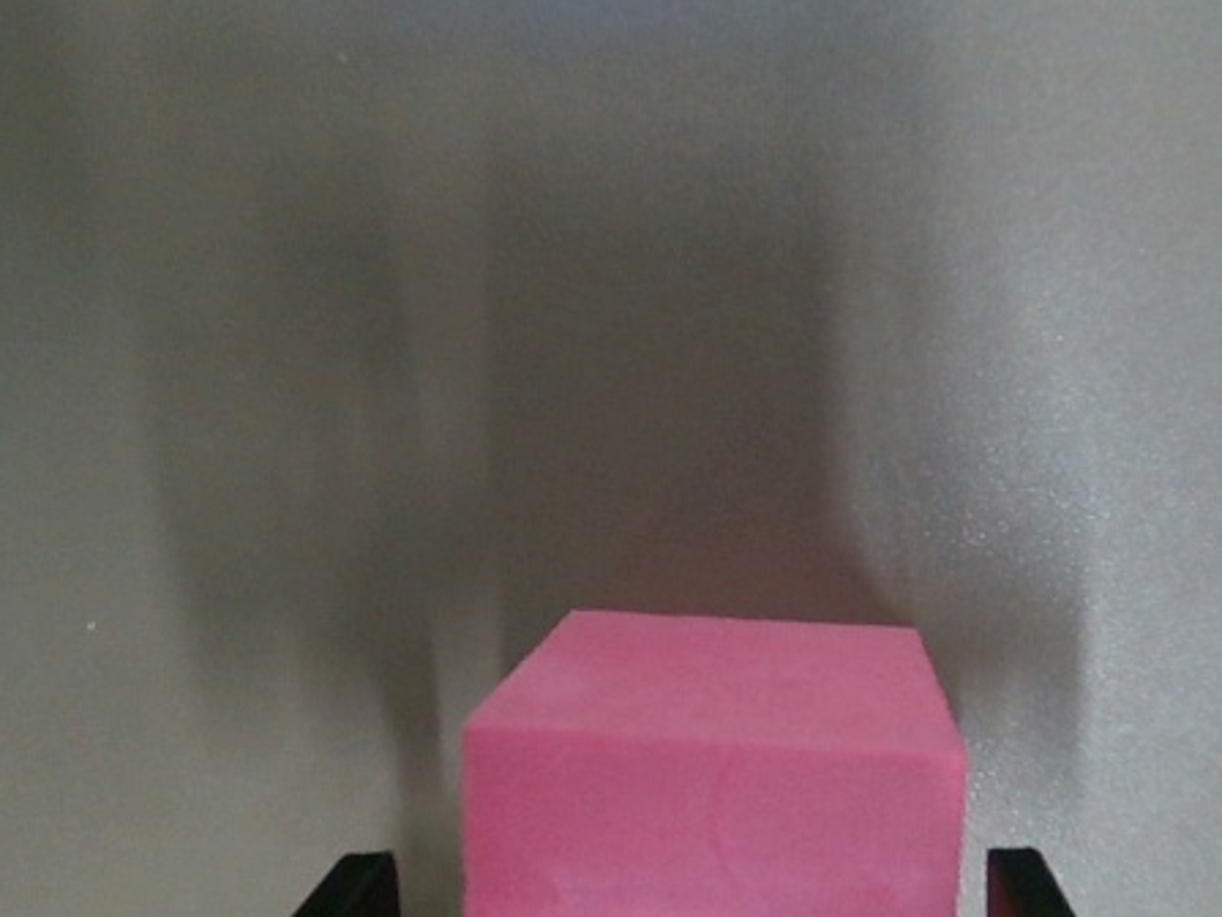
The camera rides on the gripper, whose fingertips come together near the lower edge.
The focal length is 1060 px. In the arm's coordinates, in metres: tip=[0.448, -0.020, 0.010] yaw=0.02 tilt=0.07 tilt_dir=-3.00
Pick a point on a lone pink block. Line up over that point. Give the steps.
Lone pink block: at (705, 899)
Where the gripper would land: (695, 877)
Error right in the picture: about 0.006 m
Error up in the picture: about 0.018 m (measured parallel to the ground, though from here the point appears below the landing spot)
Picture right, in the arm's axes = (cos(yaw), sin(yaw)) = (cos(0.02), sin(0.02)) = (1.000, 0.020)
Picture up, in the arm's axes = (-sin(yaw), cos(yaw)) = (-0.020, 1.000)
Move = error right * picture right + error up * picture up = 0.006 * (1.000, 0.020) + 0.018 * (-0.020, 1.000) = (0.006, 0.018) m
New position = tip + move = (0.448, -0.020) + (0.006, 0.018) = (0.454, -0.002) m
Distance to move = sqrt(0.006^2 + 0.018^2) = 0.019 m
Lined up before moving (within 0.02 m)? 0.019 < 0.02, so yes
